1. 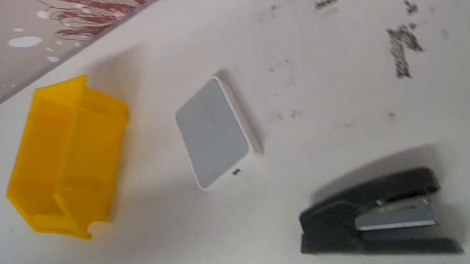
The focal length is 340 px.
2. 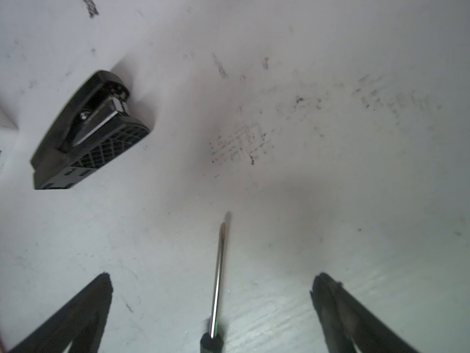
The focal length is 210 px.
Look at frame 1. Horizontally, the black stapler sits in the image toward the right.
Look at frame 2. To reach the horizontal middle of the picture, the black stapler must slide right.
